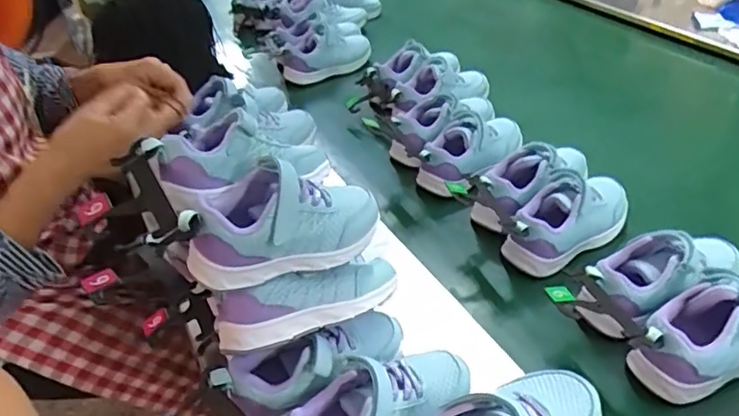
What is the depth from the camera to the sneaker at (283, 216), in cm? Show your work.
Edges: (188, 254), (379, 211)
True size across the view ≈ 14.9 cm
Apparent size = √((379 - 188)² + (254 - 211)²) = 196 px
Focal length ≈ 580 px
Distance = focal length · true size / apparent size = 580 · 14.9 / 196 = 44.1 cm
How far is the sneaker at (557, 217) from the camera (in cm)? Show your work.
Edges: (611, 177), (523, 272)
True size across the view ≈ 14.3 cm
Apparent size = √((611 - 523)² + (272 - 177)²) = 129 px
Distance = focal length · true size / apparent size = 580 · 14.3 / 129 = 64.3 cm
